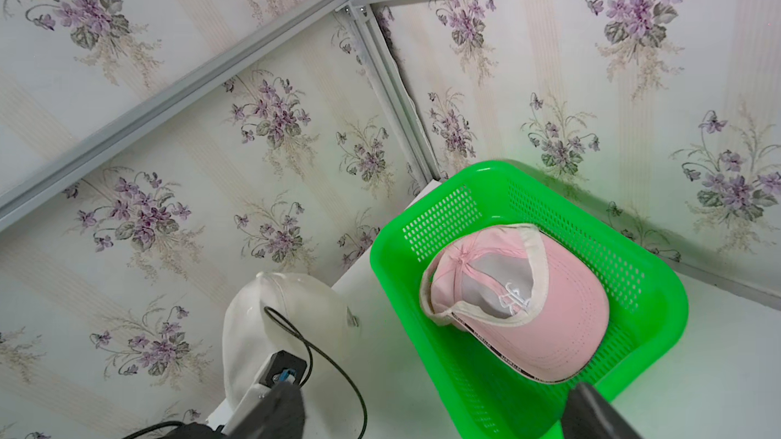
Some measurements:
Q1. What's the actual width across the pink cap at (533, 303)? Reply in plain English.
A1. To fit around the pink cap at (533, 303), the fingers should spread 17.1 centimetres.

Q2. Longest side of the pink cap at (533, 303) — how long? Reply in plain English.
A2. The physical length of the pink cap at (533, 303) comes to roughly 24.5 centimetres.

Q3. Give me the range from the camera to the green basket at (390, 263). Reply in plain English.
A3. The green basket at (390, 263) sits 58.1 centimetres from the camera.

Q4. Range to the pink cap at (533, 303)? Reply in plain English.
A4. The distance from the camera to the pink cap at (533, 303) comes out to 50.1 centimetres.

